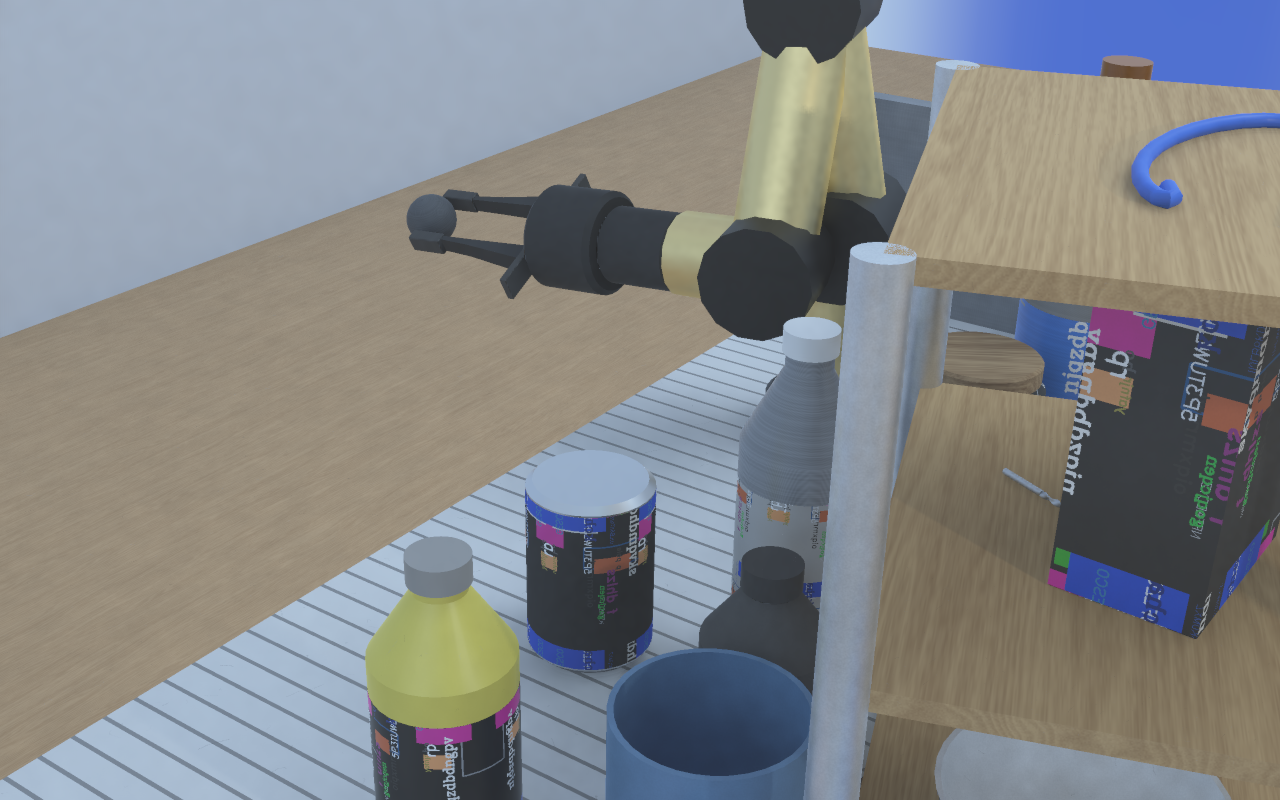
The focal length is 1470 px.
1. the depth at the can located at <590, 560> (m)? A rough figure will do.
0.81 m.
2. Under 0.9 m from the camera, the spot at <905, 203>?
Yes.
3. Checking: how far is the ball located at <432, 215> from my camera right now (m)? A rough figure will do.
1.15 m.
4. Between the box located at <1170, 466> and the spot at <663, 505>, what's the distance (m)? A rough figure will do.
0.50 m.
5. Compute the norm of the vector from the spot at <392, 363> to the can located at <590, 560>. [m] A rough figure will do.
2.12 m.
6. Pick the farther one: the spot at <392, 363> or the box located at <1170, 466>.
The spot at <392, 363>.
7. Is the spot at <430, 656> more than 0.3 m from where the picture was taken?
Yes.
